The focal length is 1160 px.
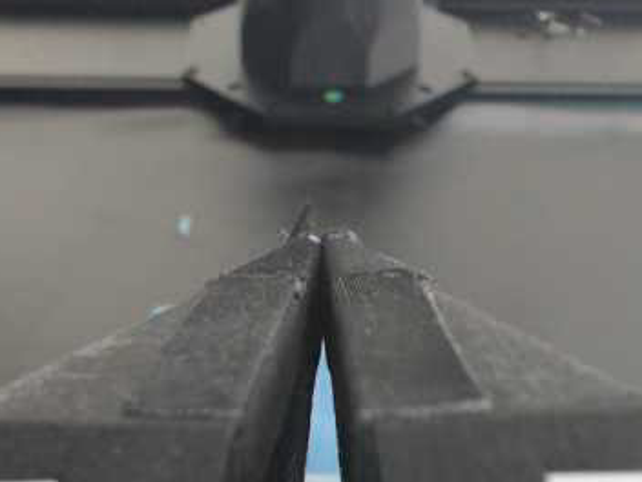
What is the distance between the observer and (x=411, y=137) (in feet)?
2.52

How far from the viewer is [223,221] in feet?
2.23

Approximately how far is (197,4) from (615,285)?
46.3 centimetres

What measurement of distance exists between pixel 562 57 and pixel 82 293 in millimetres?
438

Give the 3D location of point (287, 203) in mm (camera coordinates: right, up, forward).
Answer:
(-20, 22, 697)

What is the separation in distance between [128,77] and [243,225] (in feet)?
0.69

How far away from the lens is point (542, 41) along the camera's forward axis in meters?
0.91

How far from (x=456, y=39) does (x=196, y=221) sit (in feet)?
0.94

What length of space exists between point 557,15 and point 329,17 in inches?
11.33

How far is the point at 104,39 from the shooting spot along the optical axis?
0.90 m

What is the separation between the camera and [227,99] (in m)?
0.78

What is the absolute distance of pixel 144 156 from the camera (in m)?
0.74

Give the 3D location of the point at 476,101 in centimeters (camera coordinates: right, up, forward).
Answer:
(11.0, 9.8, 81.3)

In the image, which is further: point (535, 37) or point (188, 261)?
point (535, 37)

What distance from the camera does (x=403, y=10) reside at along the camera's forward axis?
2.486 ft

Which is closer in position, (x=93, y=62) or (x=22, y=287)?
(x=22, y=287)

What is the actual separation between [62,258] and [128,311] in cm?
6.4

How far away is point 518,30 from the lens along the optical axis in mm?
924

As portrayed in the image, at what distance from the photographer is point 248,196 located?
705 millimetres

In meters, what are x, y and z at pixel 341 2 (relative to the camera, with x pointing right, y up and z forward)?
(0.013, 0.150, 0.726)
